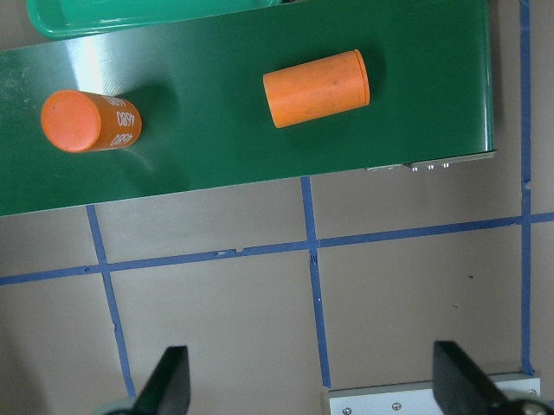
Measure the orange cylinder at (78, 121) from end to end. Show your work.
Actual span ~ 8.2 cm
Edges: (41, 121), (141, 121)
Span in pixels = 141 - 41 = 100 px
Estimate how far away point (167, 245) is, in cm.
46.6
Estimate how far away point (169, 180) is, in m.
0.376
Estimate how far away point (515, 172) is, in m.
0.433
